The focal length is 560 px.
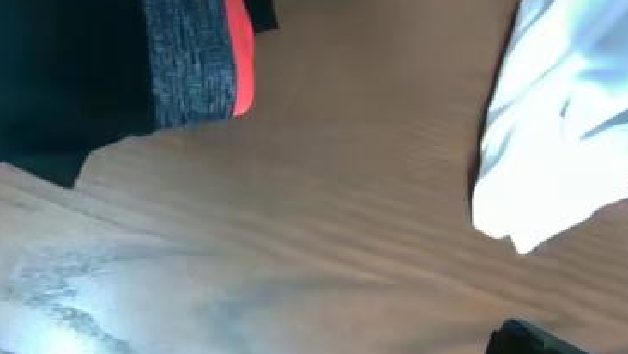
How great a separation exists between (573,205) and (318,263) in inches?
6.09

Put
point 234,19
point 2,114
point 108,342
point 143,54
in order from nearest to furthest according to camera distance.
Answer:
point 2,114
point 143,54
point 234,19
point 108,342

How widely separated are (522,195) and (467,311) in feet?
0.241

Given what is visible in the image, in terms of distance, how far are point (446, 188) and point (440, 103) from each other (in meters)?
0.047

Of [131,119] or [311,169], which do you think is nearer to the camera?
[131,119]

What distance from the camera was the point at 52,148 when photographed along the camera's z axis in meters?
0.201

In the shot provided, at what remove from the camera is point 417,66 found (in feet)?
1.039

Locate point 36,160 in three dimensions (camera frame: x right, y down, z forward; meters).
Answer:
(-0.113, -0.006, 0.215)

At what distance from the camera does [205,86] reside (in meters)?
0.223

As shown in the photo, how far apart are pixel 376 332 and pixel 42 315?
0.585 ft

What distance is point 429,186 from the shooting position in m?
0.323

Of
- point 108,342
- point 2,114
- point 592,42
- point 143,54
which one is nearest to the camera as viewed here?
point 2,114

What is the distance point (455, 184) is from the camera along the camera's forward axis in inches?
12.88

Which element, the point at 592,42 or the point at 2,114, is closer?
the point at 2,114

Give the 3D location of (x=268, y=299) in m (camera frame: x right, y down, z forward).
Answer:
(-0.025, 0.065, 0.300)

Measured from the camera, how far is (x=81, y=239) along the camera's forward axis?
0.270 m

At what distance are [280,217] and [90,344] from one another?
11.8 cm

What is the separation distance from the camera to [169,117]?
0.224 meters

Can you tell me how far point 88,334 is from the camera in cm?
27.4

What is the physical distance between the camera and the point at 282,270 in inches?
11.86

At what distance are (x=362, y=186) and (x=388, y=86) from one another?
0.185 ft

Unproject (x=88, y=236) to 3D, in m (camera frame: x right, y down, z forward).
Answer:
(-0.115, 0.030, 0.271)

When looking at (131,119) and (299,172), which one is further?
(299,172)
